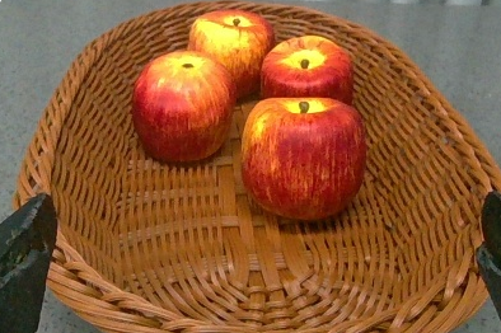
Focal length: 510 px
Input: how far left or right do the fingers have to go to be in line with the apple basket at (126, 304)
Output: 1.6 inches to the left
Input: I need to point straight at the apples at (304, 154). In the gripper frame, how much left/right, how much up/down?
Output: 1.5 inches to the right; 3.4 inches down
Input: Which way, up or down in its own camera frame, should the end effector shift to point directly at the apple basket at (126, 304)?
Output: Down
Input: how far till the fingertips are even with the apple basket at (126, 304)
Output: About 1.6 inches
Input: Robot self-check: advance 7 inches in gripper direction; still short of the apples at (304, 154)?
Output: No
